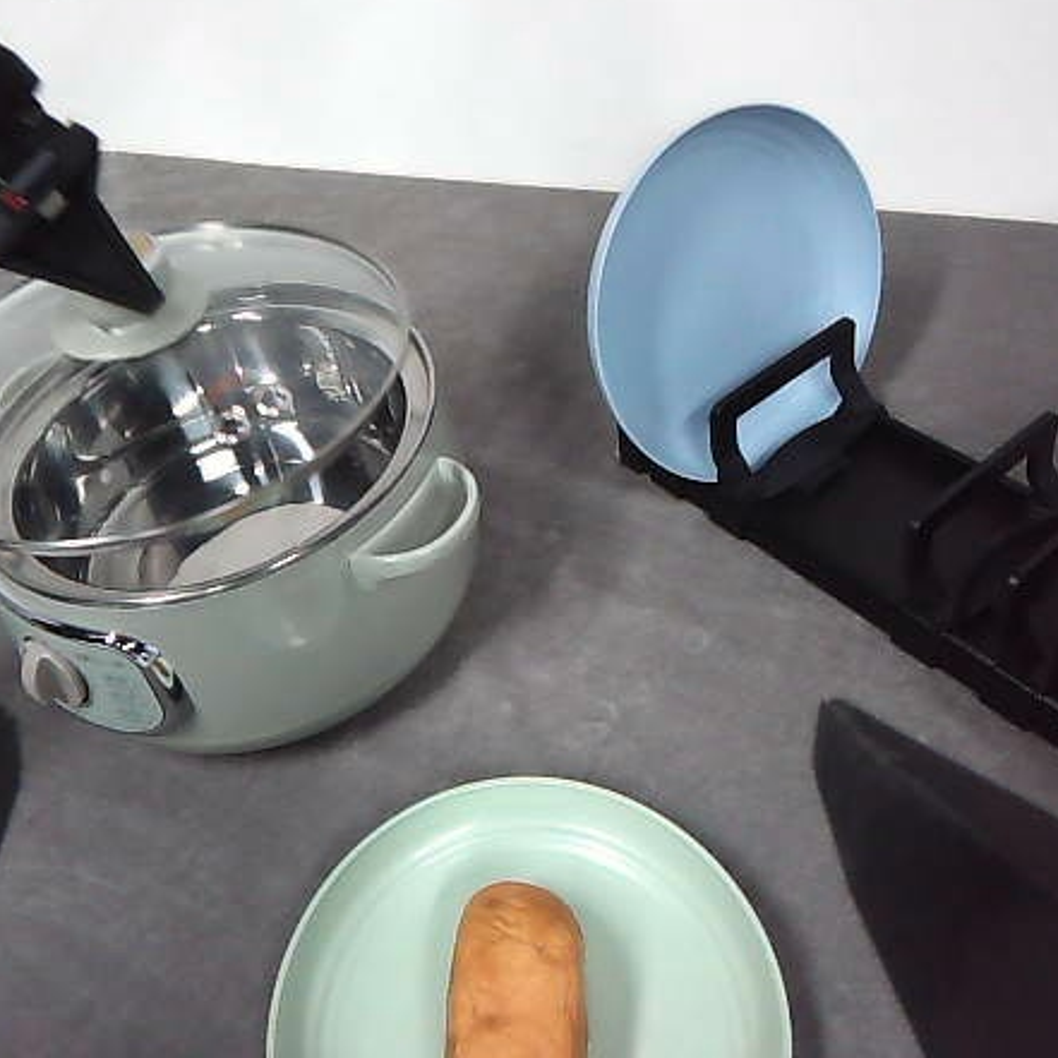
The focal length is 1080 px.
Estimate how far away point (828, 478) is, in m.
0.607
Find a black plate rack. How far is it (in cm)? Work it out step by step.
Location: (1023, 588)
Edges: (888, 631), (1022, 429)
Size in the image = sqrt((1022 - 888)^2 + (631 - 429)^2) = 242 px
Real size: about 11.3 cm
Depth = focal length * real size / size in the image = 1080 * 11.3 / 242 = 50.4 cm
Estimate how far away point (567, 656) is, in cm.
56.5
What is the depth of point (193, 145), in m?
1.080
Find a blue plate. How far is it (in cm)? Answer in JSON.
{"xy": [740, 243], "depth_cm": 60.0}
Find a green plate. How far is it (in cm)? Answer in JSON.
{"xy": [687, 984], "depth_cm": 43.4}
